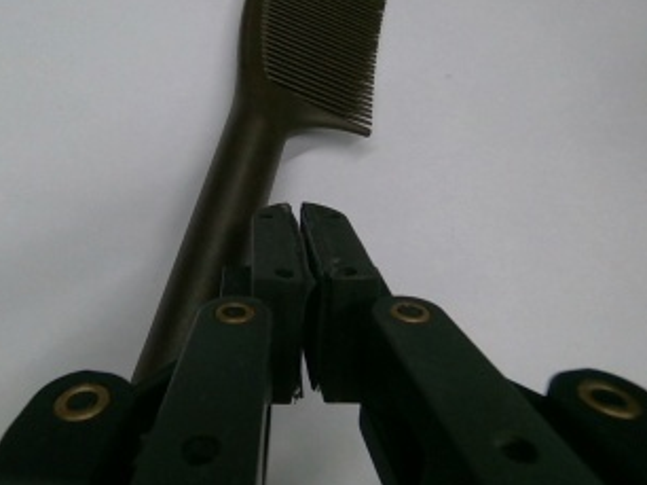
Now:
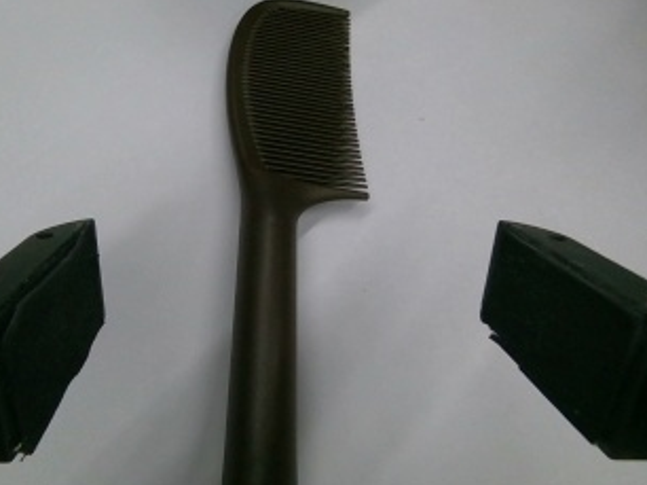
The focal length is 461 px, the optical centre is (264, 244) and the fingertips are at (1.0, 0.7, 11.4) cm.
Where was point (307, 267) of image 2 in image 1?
[286, 190]
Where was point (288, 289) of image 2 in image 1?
[258, 199]
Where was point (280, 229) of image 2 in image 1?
[265, 135]
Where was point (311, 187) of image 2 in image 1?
[312, 109]
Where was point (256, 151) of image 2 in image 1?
[262, 60]
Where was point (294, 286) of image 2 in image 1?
[266, 199]
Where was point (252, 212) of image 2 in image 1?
[241, 114]
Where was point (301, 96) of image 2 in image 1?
[325, 20]
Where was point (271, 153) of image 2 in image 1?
[278, 66]
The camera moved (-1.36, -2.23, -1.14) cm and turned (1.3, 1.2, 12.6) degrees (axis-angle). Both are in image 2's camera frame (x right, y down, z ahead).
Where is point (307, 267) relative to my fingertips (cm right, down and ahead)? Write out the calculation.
In image 1: (286, 190)
Lens distortion: small
Without the rotation = (286, 190) rotated by (-1.3, -1.2, -12.6) degrees = (265, 198)
Shift in y = 198 - 267 = -69 px
Pixels from centre = 198 - 244 = -46 px
Depth = (focal length * move down - pixels from centre * move ahead) / shift = (461 * (-2.23) - (-46) * (-1.14)) / (-69) = (-1028.03 - 52.44) / (-69) = -1080.47 / (-69) = 15.7 cm
Right of the camera = (x - centre x) * depth / focal length = (307 - 264) * 15.7 / 461 = 1.5 cm
Down from the camera = (y - centre y) * depth / focal length = (267 - 244) * 15.7 / 461 = 0.8 cm
Offset = (right, down, depth) - fingertips = (1.5, 0.8, 15.7) - (1.0, 0.7, 11.4) = (0.5, 0.1, 4.3) cm
If I closed now, would that point be between the fingertips? no
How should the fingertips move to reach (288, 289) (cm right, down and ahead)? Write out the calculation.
In image 1: (258, 199)
Lens distortion: small
Without the rotation = (258, 199) rotated by (-1.3, -1.2, -12.6) degrees = (240, 213)
Shift in y = 213 - 289 = -76 px
Pixels from centre = 213 - 244 = -31 px
Depth = (focal length * move down - pixels from centre * move ahead) / shift = (461 * (-2.23) - (-31) * (-1.14)) / (-76) = (-1028.03 - 35.34) / (-76) = -1063.37 / (-76) = 14.0 cm
Right of the camera = (x - centre x) * depth / focal length = (288 - 264) * 14.0 / 461 = 0.7 cm
Down from the camera = (y - centre y) * depth / focal length = (289 - 244) * 14.0 / 461 = 1.4 cm
Offset = (right, down, depth) - fingertips = (0.7, 1.4, 14.0) - (1.0, 0.7, 11.4) = (-0.3, 0.7, 2.6) cm
If I closed now, would that point be between the fingertips? no
